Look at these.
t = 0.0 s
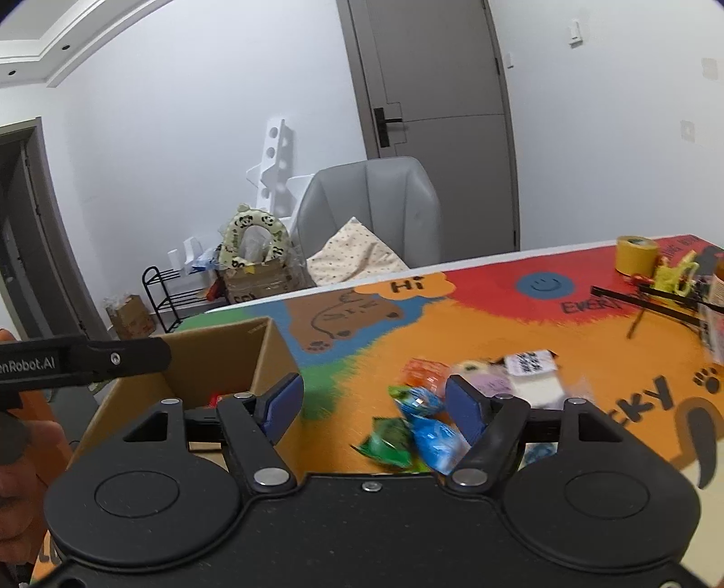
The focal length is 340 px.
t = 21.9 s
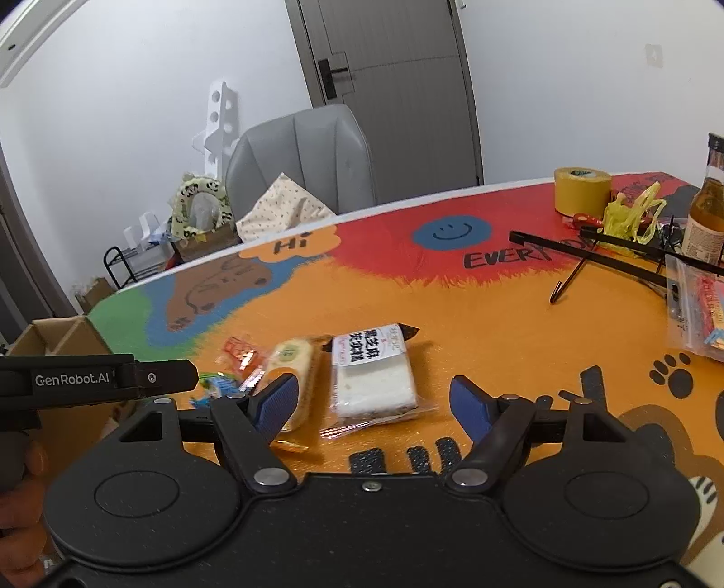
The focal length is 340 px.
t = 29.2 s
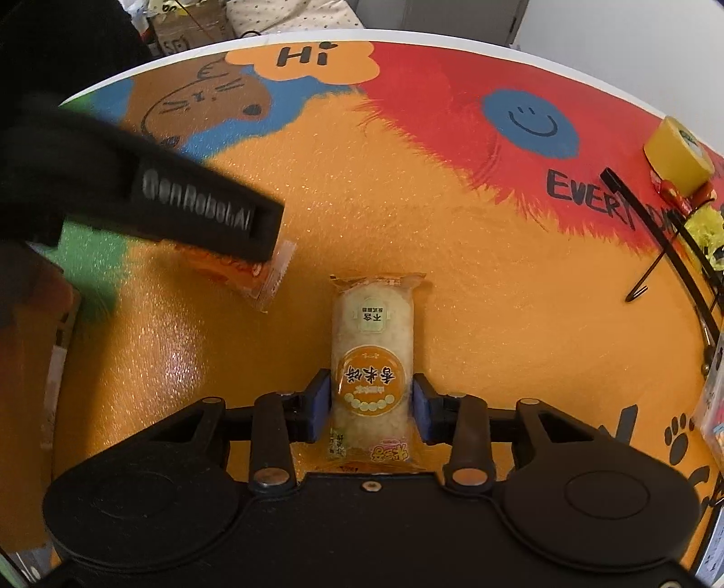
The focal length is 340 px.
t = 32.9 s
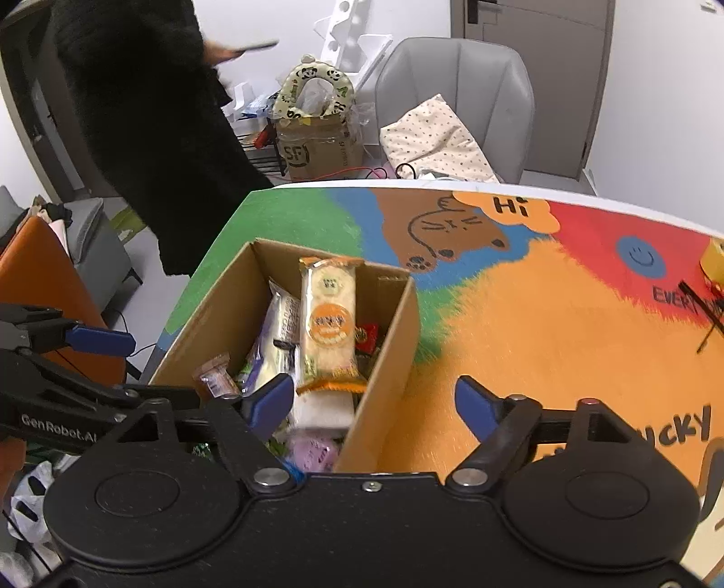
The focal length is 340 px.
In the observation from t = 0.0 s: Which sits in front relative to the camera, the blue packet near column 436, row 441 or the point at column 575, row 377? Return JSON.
{"estimate": "blue packet near column 436, row 441"}
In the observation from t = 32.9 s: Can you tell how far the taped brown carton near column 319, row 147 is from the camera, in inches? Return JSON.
{"estimate_in": 64.7}
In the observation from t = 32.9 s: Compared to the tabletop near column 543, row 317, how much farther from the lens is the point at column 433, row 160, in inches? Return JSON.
{"estimate_in": 22.5}
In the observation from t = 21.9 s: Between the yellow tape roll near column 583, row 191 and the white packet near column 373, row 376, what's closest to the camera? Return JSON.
{"estimate": "white packet"}
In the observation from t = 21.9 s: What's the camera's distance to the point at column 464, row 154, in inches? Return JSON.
{"estimate_in": 70.6}
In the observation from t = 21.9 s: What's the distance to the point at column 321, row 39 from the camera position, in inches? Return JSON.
{"estimate_in": 53.9}
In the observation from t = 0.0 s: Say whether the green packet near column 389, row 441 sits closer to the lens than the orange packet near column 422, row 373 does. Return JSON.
{"estimate": true}
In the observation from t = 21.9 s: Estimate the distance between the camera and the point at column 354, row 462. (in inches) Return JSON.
{"estimate_in": 7.3}
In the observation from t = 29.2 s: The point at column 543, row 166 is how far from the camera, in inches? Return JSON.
{"estimate_in": 8.8}
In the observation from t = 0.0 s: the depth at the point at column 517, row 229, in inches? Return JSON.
{"estimate_in": 78.1}
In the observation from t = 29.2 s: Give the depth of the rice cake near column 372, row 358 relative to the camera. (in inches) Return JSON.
{"estimate_in": 5.3}
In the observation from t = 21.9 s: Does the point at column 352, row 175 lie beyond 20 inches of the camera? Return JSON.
{"estimate": true}
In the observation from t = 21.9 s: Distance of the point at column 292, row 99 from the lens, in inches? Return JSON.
{"estimate_in": 61.3}
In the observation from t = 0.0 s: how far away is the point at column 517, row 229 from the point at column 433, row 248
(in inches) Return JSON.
{"estimate_in": 49.6}
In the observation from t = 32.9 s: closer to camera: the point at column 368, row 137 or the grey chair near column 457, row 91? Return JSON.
{"estimate": "grey chair near column 457, row 91"}
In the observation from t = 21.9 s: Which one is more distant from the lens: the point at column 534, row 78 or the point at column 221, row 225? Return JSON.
{"estimate": "point at column 221, row 225"}
